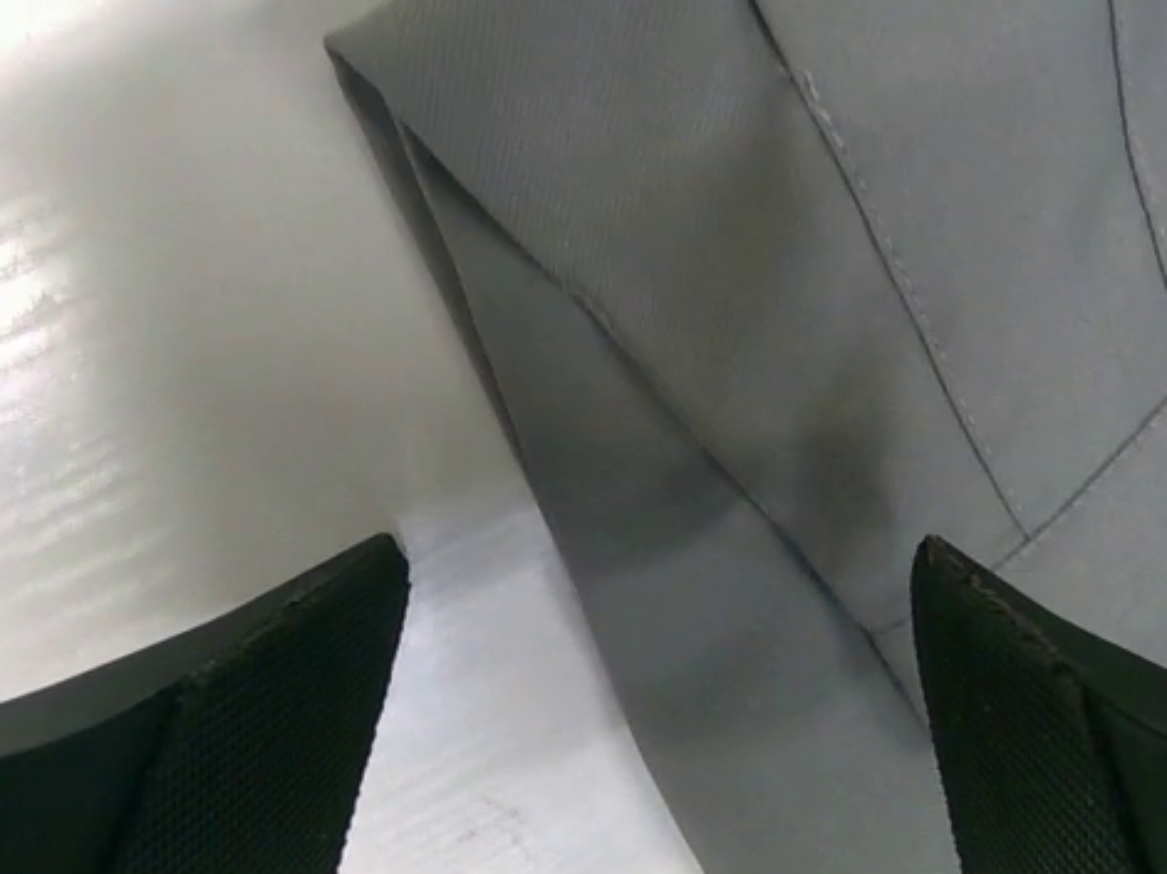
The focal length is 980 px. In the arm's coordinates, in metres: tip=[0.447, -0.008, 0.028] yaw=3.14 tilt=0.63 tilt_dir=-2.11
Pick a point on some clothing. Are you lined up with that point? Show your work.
Clothing: at (1002, 196)
Where the gripper would land, going straight down: (625, 515)
Error right in the picture ≈ 0.067 m
Error up in the picture ≈ 0.049 m
Picture right, in the arm's axes = (cos(yaw), sin(yaw)) = (cos(3.14), sin(3.14)) = (-1.000, 0.002)
Picture up, in the arm's axes = (-sin(yaw), cos(yaw)) = (-0.002, -1.000)
Move = error right · picture right + error up · picture up = 0.067 · (-1.000, 0.002) + 0.049 · (-0.002, -1.000) = (-0.067, -0.049) m
Goal = tip + move = (0.447, -0.008) + (-0.067, -0.049) = (0.380, -0.057) m
Length of the move = √((-0.067)² + (-0.049)²) = 0.083 m
Lined up (within 0.02 m)? 0.083 ≥ 0.02, so no
